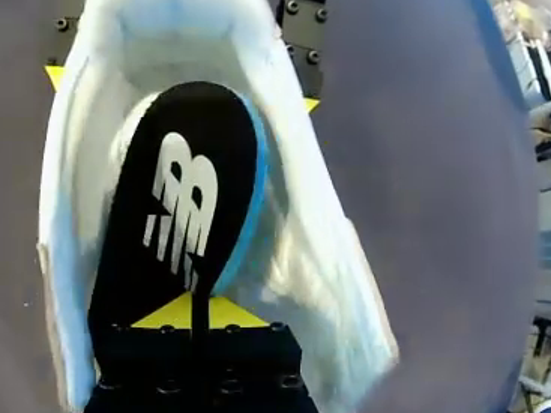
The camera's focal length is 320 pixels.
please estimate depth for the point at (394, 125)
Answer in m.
Around 0.21 meters.
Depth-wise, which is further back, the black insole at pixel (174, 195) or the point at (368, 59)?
The point at (368, 59).
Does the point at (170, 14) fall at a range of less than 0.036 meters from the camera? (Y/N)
N
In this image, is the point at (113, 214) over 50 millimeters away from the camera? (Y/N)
Y
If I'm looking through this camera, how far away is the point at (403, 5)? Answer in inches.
It's about 9 inches away.
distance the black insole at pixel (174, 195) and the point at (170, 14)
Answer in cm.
Straight line: 6 centimeters.
